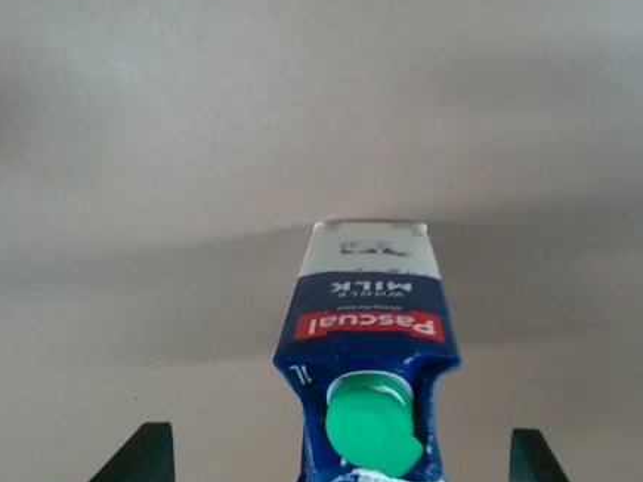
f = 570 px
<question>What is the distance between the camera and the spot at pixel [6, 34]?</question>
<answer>roughly 14.2 inches</answer>
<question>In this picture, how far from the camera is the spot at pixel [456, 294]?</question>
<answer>roughly 15.3 inches</answer>
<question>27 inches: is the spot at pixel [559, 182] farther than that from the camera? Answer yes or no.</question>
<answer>no</answer>
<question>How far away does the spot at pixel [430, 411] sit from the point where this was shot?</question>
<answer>roughly 7.9 inches</answer>
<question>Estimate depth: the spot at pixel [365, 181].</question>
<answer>roughly 14.6 inches</answer>
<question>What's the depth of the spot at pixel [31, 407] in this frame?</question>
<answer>roughly 17.1 inches</answer>
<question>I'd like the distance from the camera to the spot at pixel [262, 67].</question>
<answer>roughly 14.0 inches</answer>
